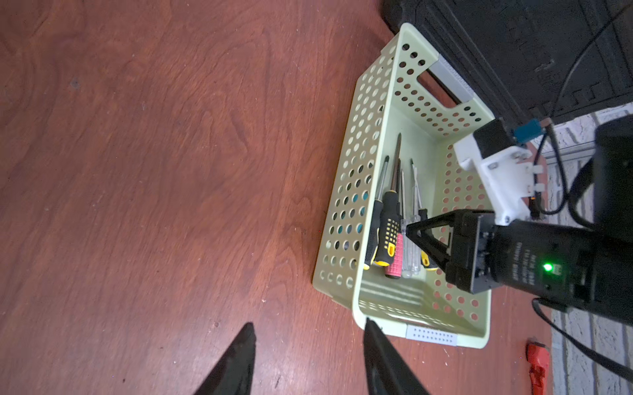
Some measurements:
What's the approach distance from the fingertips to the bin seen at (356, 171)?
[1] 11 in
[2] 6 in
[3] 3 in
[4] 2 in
2

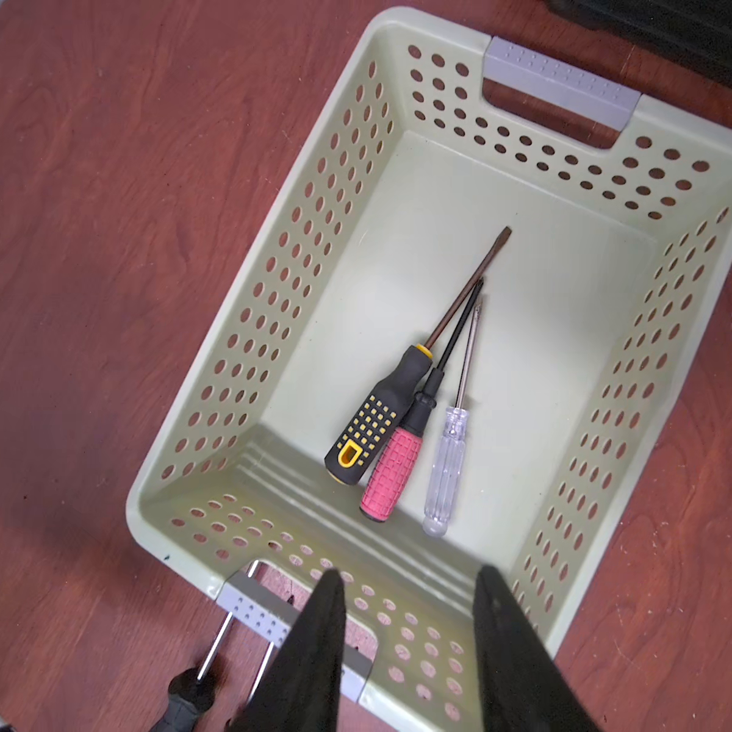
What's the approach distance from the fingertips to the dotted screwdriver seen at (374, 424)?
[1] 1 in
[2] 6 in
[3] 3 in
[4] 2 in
2

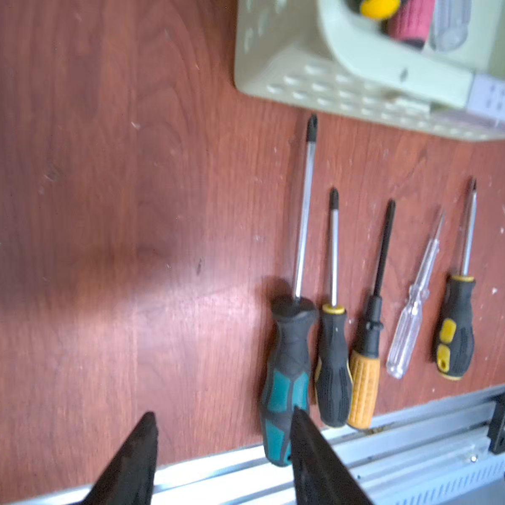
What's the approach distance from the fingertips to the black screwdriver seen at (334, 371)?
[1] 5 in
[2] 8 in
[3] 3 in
3

